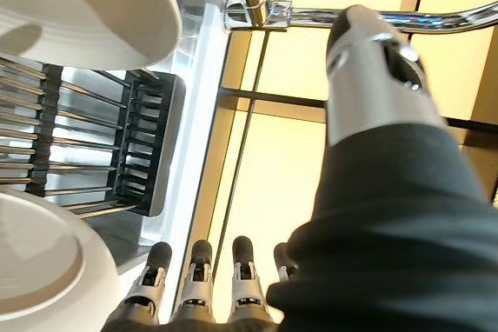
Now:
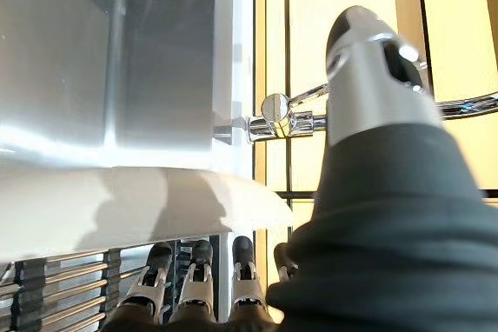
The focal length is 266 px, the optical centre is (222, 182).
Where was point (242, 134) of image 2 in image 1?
[215, 13]
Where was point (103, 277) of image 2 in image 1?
[39, 103]
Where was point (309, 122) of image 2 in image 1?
[286, 14]
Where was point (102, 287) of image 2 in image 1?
[37, 110]
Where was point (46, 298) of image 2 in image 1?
out of view
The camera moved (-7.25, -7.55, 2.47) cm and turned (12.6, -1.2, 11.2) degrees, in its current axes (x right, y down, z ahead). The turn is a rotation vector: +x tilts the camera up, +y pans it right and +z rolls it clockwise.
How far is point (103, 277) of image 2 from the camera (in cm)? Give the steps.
In image 1: (39, 103)
Lens distortion: small
Without the rotation = (39, 103) rotated by (-12.6, 1.2, -11.2) degrees = (46, 199)
Disparity in y = 199 - 277 = -78 px
Pixels from centre = 199 - 182 = 17 px
Depth = (focal length * move down - pixels from centre * move ahead) / disparity = (266 * (-7.55) - 17 * 2.47) / (-78) = (-2008.3 - 41.99) / (-78) = -2050.29 / (-78) = 26.3 cm
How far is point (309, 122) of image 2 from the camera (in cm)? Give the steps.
In image 1: (286, 14)
Lens distortion: small
Without the rotation = (286, 14) rotated by (-12.6, 1.2, -11.2) degrees = (260, 78)
Disparity in x = 260 - 309 = -49 px
Pixels from centre = 260 - 222 = 38 px
Depth = (focal length * move right - pixels from centre * move ahead) / disparity = (266 * (-7.25) - 38 * 2.47) / (-49) = (-1928.5 - 93.86) / (-49) = -2022.36 / (-49) = 41.3 cm
